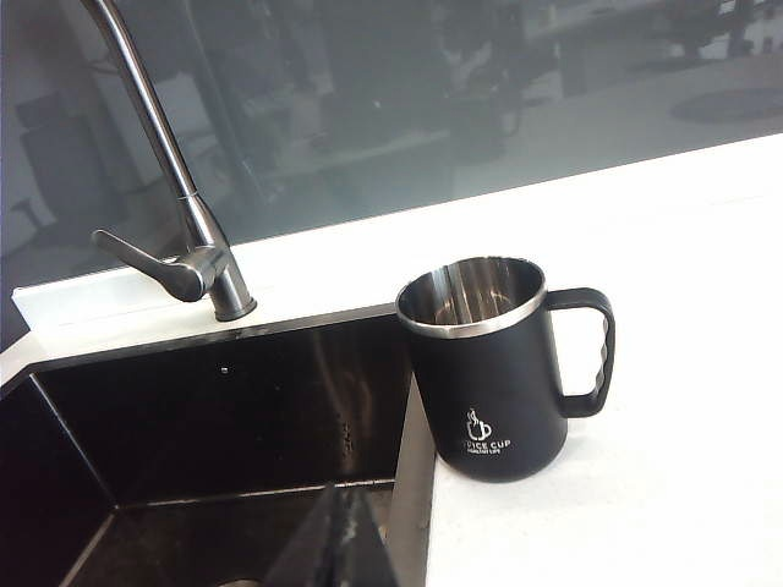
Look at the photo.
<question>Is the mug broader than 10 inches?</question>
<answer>nope</answer>
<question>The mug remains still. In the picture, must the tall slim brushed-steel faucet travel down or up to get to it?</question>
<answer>down</answer>
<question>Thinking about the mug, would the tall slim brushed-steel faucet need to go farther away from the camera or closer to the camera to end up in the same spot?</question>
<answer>closer</answer>
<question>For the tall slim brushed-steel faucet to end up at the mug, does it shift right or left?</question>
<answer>right</answer>
